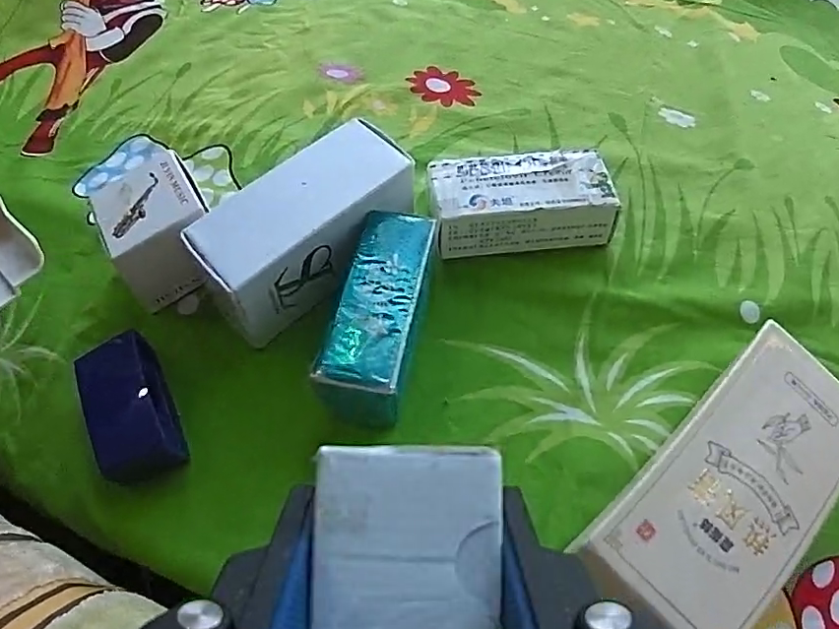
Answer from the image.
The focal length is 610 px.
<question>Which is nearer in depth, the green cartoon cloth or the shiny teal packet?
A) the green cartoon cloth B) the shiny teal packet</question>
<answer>B</answer>
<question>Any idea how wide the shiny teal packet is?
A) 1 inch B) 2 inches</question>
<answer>A</answer>
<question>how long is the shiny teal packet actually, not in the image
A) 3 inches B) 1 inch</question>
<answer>A</answer>
